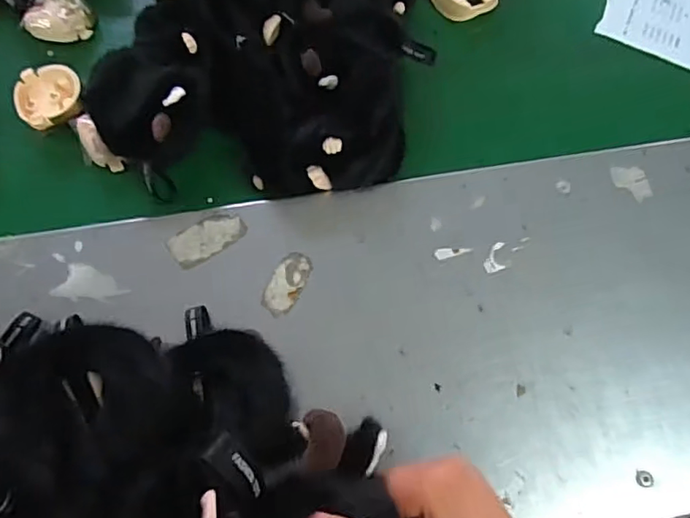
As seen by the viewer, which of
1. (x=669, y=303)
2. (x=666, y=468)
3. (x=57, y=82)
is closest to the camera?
(x=666, y=468)

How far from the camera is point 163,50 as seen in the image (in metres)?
0.373

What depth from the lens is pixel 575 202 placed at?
1.200ft

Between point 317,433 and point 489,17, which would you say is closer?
point 317,433

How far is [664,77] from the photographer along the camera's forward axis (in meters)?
0.429

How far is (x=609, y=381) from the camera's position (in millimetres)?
323

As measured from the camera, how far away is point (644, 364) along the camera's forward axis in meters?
0.325

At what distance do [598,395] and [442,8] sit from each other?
0.328m

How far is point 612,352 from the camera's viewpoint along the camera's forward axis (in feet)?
1.078

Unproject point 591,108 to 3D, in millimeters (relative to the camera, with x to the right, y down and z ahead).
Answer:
(201, -123, 425)

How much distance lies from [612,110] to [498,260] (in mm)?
182

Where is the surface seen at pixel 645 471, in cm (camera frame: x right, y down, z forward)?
(17.7, 12.5, 30.6)

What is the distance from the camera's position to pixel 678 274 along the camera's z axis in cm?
34.5

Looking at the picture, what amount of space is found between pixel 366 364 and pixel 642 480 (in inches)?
6.89

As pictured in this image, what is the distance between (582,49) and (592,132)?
83 millimetres

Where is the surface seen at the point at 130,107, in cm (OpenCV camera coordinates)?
(-13.7, -9.7, 35.6)

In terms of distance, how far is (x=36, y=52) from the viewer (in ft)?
1.451

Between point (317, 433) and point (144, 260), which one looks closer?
point (317, 433)

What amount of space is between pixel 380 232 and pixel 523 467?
0.554 feet

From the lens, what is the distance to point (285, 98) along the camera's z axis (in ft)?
1.261

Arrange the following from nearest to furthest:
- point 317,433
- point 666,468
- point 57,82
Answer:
point 317,433 → point 666,468 → point 57,82

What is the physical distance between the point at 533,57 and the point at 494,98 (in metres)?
0.056

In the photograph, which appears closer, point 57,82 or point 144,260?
point 144,260
